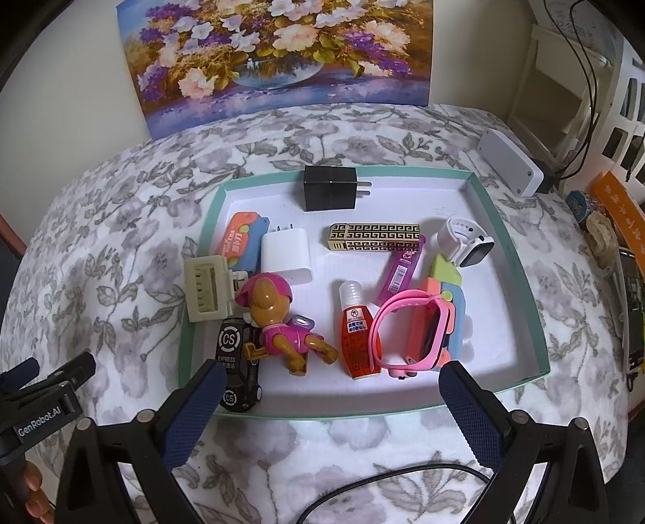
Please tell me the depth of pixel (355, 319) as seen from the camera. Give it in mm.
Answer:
179
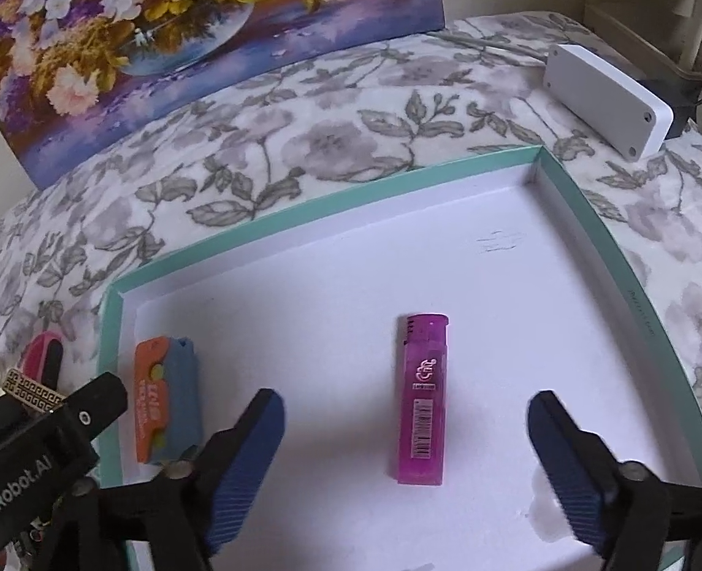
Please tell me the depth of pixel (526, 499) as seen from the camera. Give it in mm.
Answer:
135
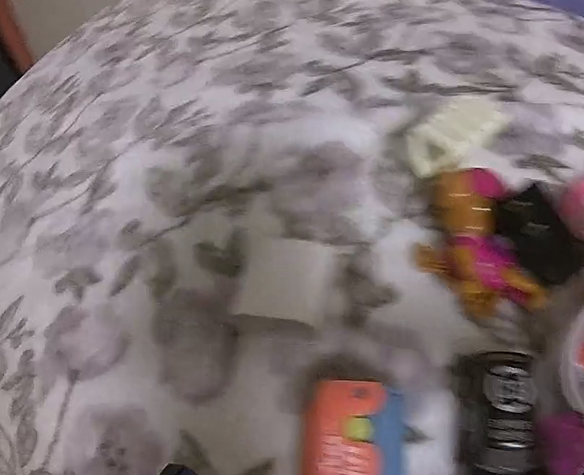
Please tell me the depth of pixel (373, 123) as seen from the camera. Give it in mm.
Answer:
280
